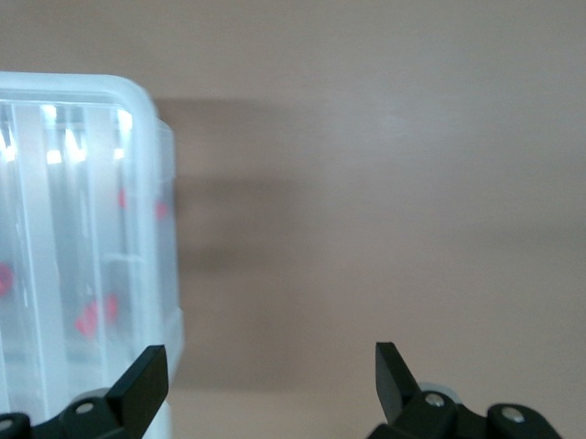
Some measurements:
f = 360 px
Please tell me the depth of the spot at (x=165, y=54) as seen from the camera. Report lengths in centimetres.
Somewhere near 44.5 cm.
Next, the distance between the spot at (x=120, y=403) and the spot at (x=419, y=410). Report lengths in centimetres.
It comes to 9.3 cm.
For this photo, is the spot at (x=120, y=403) or the spot at (x=367, y=36) closer to the camera?
The nearer one is the spot at (x=120, y=403).
Next, the distance between the spot at (x=165, y=54) and the spot at (x=283, y=319). Report lengths in centimetres.
roughly 38.9 cm
